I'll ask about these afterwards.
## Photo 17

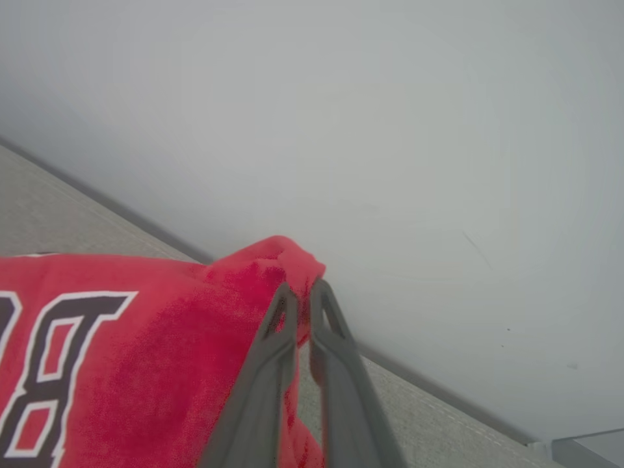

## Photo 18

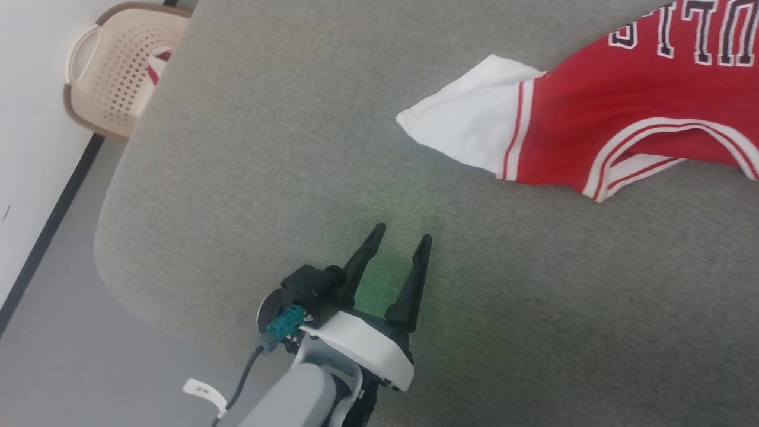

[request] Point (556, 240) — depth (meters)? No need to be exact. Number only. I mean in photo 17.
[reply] 0.22
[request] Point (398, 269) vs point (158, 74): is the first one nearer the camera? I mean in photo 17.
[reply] no
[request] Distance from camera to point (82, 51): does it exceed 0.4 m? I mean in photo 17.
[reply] no
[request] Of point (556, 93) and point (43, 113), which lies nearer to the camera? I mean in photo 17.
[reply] point (556, 93)
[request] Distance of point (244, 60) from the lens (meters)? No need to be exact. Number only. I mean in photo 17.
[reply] 0.20
